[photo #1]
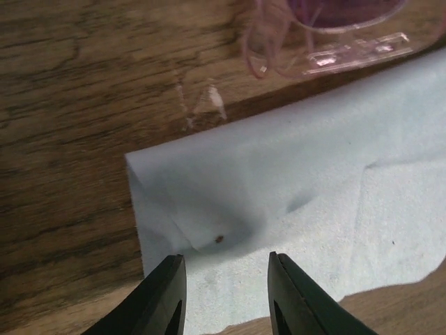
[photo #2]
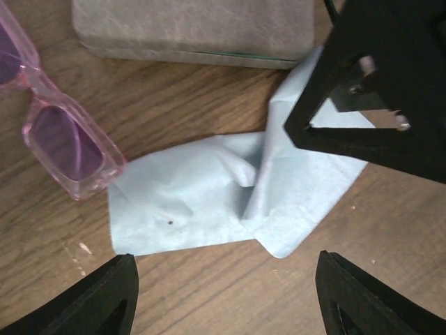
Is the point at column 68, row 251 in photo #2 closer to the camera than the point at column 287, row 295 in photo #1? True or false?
false
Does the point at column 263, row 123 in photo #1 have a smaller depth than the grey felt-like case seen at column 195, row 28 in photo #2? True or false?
true
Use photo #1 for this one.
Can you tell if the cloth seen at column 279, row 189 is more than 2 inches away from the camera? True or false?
true
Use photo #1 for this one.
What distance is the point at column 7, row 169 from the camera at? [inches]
3.1 inches
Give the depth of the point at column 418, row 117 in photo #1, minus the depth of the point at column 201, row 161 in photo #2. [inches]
-3.9 inches
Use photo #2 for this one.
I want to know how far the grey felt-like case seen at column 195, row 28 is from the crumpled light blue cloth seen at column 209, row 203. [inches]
4.8 inches
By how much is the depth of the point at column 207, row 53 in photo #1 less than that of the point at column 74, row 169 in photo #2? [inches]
3.9 inches
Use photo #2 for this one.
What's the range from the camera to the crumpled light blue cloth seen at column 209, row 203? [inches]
8.2 inches
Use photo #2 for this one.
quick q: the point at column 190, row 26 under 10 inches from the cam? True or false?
true
